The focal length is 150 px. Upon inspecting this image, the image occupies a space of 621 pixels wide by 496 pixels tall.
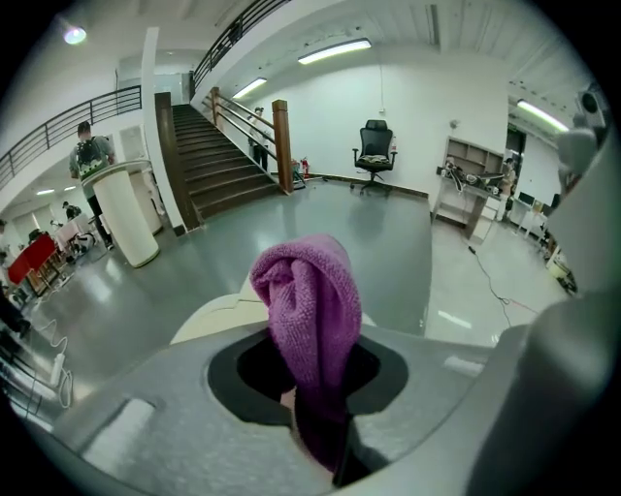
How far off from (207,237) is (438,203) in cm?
282.9

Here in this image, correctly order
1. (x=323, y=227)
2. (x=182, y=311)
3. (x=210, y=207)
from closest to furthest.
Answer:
(x=182, y=311), (x=323, y=227), (x=210, y=207)

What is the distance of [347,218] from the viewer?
4.188 ft

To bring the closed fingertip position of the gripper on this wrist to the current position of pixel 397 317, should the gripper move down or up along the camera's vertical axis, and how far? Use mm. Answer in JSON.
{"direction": "down", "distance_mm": 234}

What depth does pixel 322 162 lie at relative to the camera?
8.986 feet

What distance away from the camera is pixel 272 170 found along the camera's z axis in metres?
3.632

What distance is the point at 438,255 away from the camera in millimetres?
1344

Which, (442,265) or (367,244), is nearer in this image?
(367,244)

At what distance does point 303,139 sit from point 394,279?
3.228 metres

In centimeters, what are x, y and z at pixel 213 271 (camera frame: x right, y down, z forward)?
(-53.9, 15.1, 74.8)

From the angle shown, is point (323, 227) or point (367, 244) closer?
point (367, 244)

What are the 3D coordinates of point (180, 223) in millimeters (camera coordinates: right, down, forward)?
(-1195, -207, 1117)

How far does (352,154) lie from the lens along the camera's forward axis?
2.320m

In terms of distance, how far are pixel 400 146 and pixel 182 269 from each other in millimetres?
2969

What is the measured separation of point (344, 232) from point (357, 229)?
117mm

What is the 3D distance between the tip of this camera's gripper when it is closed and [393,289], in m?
0.657

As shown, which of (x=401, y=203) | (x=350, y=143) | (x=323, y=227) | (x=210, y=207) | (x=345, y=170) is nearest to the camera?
(x=323, y=227)

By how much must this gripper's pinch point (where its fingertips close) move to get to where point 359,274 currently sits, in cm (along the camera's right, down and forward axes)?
(24.9, 9.5, 59.9)

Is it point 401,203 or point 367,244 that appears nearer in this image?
point 367,244

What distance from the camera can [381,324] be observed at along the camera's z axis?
48.5 cm

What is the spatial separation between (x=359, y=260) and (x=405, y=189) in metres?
2.061

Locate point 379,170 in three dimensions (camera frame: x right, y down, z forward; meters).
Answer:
(1.008, -1.068, 1.822)

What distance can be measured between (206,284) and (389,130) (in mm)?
2870

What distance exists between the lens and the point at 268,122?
1.692m

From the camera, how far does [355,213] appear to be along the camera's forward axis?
1.373m

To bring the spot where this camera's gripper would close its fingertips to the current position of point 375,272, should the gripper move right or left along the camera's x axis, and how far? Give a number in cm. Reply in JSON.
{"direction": "right", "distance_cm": 33.7}

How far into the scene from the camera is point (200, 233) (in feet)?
3.770
